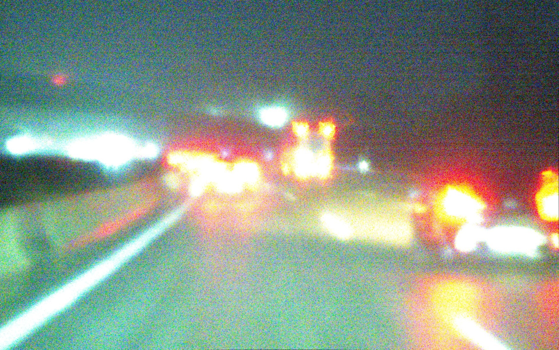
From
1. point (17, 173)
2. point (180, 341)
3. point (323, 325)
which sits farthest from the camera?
point (17, 173)

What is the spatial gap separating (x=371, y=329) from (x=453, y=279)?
382cm

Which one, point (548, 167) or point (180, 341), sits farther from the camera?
point (548, 167)

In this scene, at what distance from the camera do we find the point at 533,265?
39.6 ft

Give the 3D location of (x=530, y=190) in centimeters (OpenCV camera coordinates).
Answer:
(307, 23, 1209)

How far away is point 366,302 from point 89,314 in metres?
2.84

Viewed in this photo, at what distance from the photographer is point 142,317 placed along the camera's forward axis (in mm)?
9455

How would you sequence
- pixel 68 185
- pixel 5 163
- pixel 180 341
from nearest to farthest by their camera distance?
1. pixel 180 341
2. pixel 5 163
3. pixel 68 185

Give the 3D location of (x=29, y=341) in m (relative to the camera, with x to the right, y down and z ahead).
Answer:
(-2.08, 1.41, 8.37)

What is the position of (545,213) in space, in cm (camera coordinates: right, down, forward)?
(327, 51, 1221)

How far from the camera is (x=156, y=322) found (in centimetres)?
930

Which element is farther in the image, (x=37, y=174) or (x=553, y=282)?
(x=37, y=174)

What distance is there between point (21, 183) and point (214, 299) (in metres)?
6.19

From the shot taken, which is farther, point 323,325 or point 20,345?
point 323,325

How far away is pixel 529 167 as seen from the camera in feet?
40.9

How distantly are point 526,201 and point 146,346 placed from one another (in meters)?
5.87

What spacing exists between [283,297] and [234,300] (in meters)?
0.65

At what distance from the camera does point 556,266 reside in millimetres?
12108

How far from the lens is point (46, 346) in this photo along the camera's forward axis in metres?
7.99

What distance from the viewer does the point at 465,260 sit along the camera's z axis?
1222cm

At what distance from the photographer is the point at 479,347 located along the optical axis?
27.1 feet

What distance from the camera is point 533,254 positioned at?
1213cm

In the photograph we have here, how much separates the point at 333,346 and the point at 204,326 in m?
1.36
